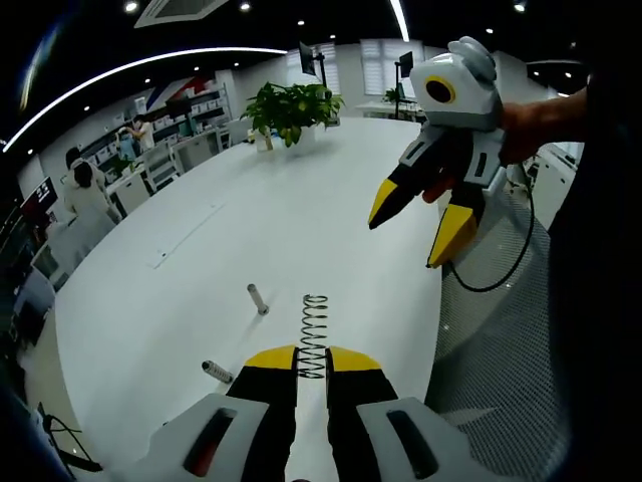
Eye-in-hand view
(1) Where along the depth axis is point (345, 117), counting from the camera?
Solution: about 164.0 centimeters
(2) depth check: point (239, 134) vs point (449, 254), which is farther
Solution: point (239, 134)
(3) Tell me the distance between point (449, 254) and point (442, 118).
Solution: about 12.7 centimeters
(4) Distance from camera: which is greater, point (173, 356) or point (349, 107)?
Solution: point (349, 107)
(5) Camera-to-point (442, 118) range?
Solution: about 14.2 centimeters
